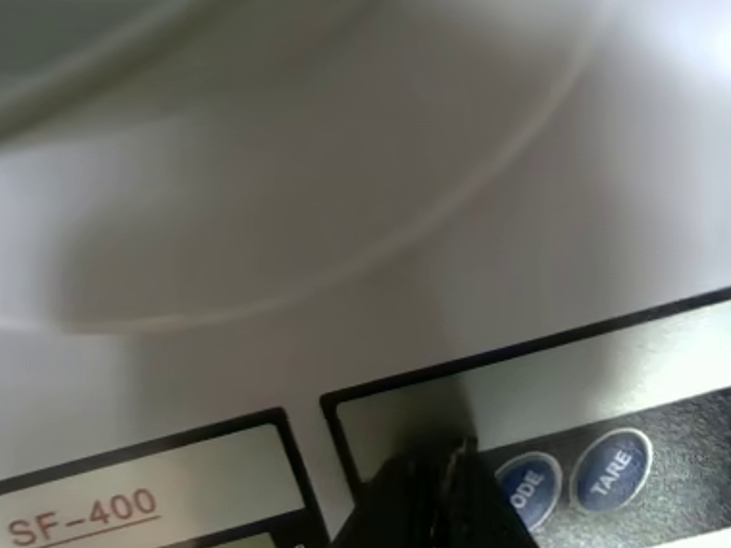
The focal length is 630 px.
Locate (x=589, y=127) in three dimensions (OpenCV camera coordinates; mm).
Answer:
(31, -21, 85)

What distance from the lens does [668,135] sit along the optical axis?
0.084 meters

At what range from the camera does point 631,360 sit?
8.9 cm

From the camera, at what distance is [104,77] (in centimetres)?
9.0

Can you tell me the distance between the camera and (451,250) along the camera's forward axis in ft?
0.292

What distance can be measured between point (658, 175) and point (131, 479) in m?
0.089

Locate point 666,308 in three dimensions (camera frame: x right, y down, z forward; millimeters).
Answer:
(44, 5, 87)

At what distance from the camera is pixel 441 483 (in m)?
0.093

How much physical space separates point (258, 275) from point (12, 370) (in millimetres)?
39

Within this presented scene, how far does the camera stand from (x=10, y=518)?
3.93 inches

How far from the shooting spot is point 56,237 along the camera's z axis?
91mm

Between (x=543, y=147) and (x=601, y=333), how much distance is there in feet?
0.094

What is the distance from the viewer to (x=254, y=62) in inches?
3.48

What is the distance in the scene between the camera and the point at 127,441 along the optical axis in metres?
0.097

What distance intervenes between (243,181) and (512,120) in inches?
1.51

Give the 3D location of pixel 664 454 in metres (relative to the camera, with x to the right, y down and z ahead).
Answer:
(0.046, 0.028, 0.092)

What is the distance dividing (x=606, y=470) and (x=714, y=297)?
3.1 cm
